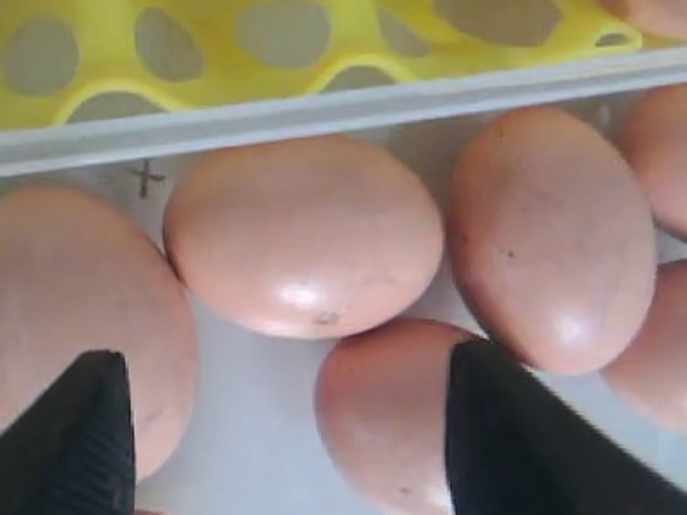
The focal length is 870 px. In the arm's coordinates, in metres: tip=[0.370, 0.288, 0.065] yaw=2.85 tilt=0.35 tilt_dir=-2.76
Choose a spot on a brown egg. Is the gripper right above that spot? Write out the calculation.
Brown egg: pixel (311, 237)
Going straight down, the gripper lands at: (212, 312)
Error right in the picture ≈ 0.019 m
Error up in the picture ≈ 0.014 m
Picture right, in the arm's axes = (cos(yaw), sin(yaw)) = (cos(2.85), sin(2.85)) = (-0.958, 0.287)
Picture up, in the arm's axes = (-sin(yaw), cos(yaw)) = (-0.287, -0.958)
Move = error right × picture right + error up × picture up = 0.019 × (-0.958, 0.287) + 0.014 × (-0.287, -0.958) = (-0.022, -0.008) m
Goal = tip + move = (0.370, 0.288) + (-0.022, -0.008) = (0.348, 0.280) m
Distance to move = √((-0.022)² + (-0.008)²) = 0.023 m
Lined up (within 0.02 m)? 0.023 ≥ 0.02, so no
